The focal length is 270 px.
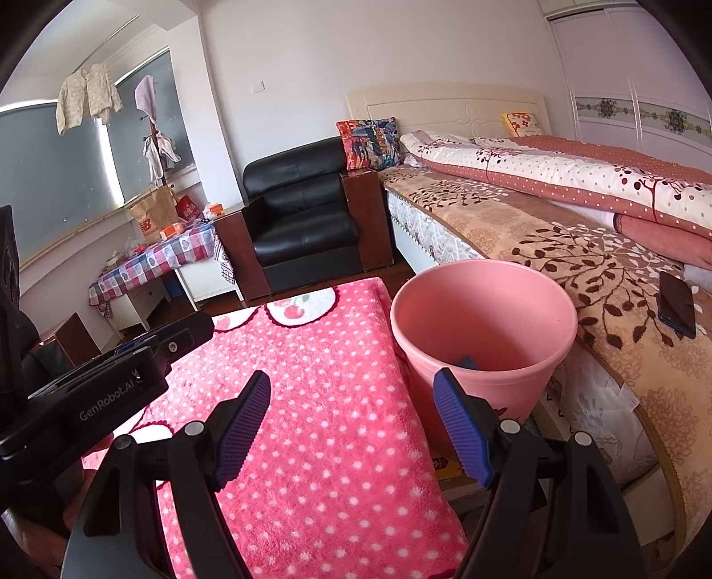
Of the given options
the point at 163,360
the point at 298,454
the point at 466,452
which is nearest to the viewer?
the point at 466,452

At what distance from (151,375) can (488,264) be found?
398 mm

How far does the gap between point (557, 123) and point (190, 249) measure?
3.166 metres

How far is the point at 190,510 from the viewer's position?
42 mm

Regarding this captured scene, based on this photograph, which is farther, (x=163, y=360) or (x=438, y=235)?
(x=438, y=235)

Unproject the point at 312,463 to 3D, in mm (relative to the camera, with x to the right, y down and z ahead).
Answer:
(-36, 140, 208)

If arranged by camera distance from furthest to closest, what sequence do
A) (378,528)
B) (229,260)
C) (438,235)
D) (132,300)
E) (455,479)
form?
(132,300) > (229,260) > (438,235) > (455,479) > (378,528)

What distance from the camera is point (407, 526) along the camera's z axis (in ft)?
0.459

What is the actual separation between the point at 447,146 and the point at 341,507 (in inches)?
54.36

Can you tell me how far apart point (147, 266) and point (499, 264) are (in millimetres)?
1833

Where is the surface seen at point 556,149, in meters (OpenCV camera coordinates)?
(1.150, -0.869, 1.053)

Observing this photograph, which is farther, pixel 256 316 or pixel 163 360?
pixel 256 316

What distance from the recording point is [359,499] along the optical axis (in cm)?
17.0

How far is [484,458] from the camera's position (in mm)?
64

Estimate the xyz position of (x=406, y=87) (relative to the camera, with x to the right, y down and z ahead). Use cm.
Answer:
(37.8, -153.2, 148.7)

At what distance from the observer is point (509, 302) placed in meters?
0.360

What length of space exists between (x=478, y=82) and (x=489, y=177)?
5.175ft

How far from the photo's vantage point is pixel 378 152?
1571mm

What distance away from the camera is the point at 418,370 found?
275mm

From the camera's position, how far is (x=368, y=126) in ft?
4.992

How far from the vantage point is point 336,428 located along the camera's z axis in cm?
23.5

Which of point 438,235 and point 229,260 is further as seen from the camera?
point 229,260

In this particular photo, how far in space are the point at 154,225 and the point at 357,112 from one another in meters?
1.620
